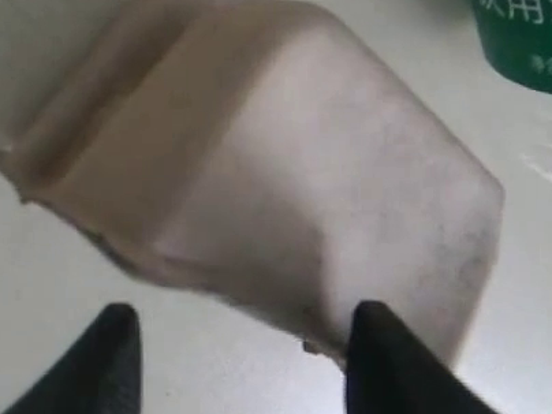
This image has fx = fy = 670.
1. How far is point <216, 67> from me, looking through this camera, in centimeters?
approx. 10.7 cm
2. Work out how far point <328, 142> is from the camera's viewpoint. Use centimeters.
approx. 11.3 cm
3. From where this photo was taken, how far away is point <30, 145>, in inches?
approx. 5.3 in
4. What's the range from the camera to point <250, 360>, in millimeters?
approx. 198 mm
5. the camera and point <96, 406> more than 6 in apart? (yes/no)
no
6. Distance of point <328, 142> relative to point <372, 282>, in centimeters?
approx. 2.9 cm
